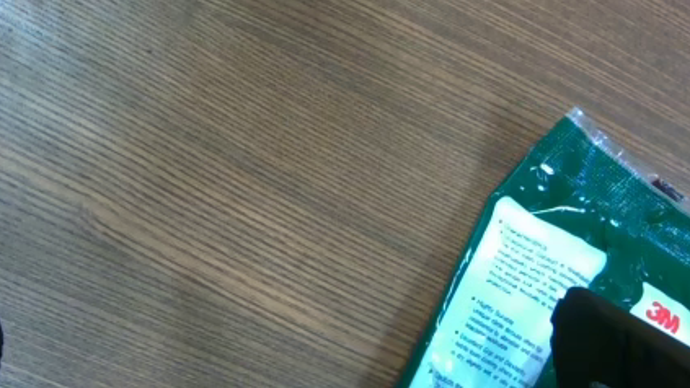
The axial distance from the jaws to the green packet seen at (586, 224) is 117 mm.
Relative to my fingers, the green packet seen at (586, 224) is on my right.
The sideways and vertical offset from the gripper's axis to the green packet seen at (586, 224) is 134 mm to the right and 63 mm down.
